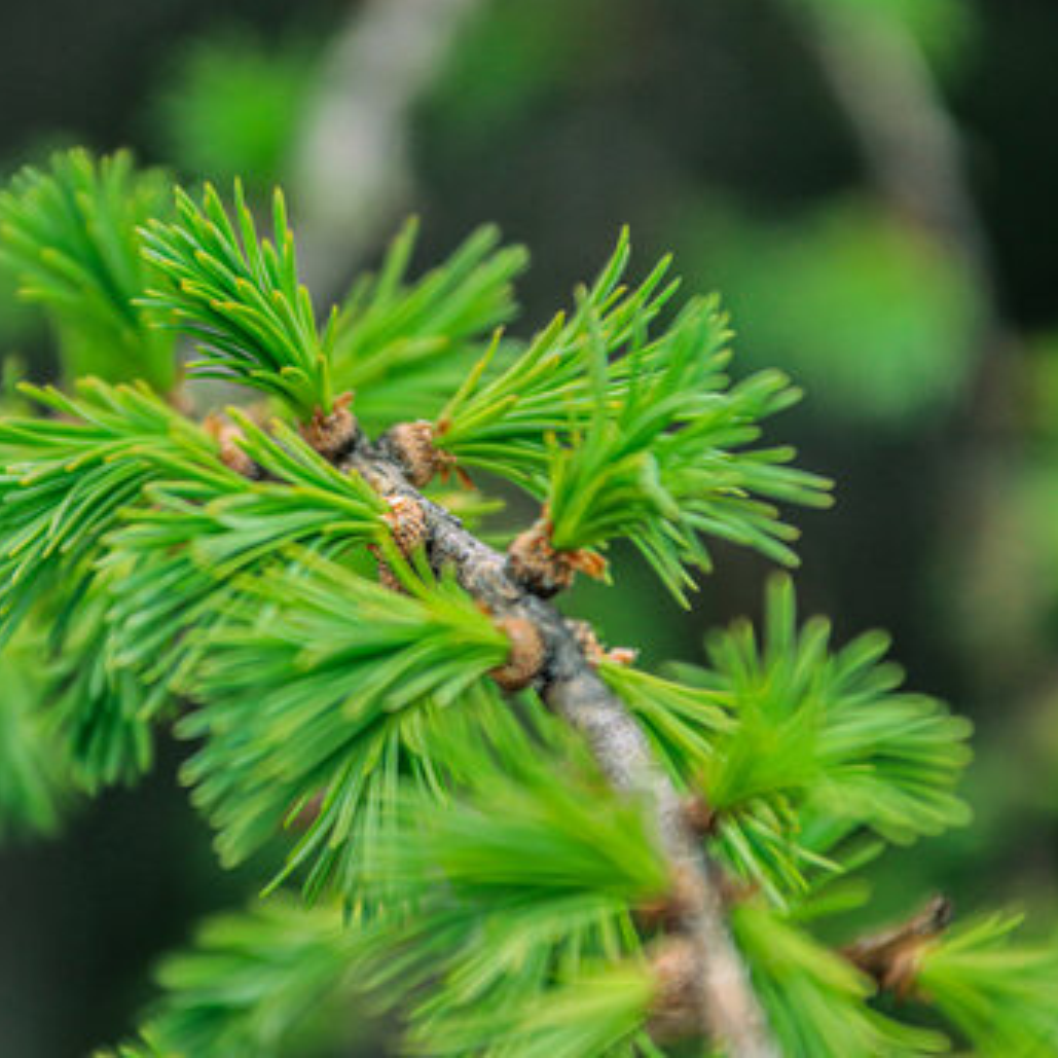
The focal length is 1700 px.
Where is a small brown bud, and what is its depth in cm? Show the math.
Pixel: (677, 991)
Opposite edges: (677, 939), (677, 1041)
Apparent span = 1041 - 939 = 102 px
Physical span ~ 1.1 cm
Distance from the camera = focal length * physical span / apparent span = 1700 * 1.1 / 102 = 18.3 cm
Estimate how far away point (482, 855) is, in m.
0.179
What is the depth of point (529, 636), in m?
0.193
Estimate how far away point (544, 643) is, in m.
0.195
